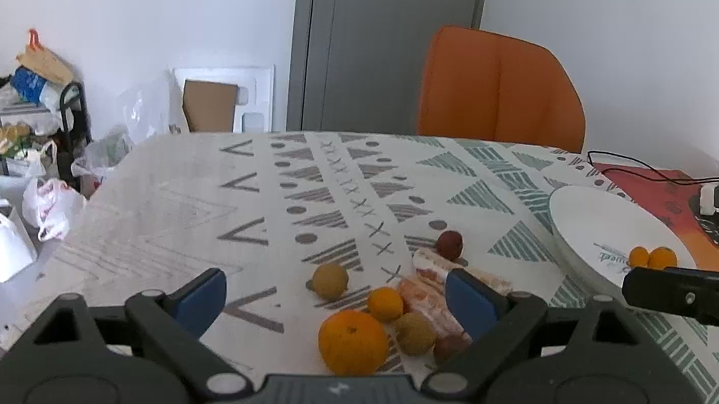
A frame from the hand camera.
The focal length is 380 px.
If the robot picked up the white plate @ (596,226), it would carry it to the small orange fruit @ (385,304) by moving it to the left in the frame.
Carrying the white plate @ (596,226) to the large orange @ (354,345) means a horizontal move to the left in the frame.
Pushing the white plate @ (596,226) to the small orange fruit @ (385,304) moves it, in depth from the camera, closer
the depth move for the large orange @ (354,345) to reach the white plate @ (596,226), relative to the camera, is farther
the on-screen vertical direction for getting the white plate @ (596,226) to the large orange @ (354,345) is down
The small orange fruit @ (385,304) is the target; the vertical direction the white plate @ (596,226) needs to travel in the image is down.
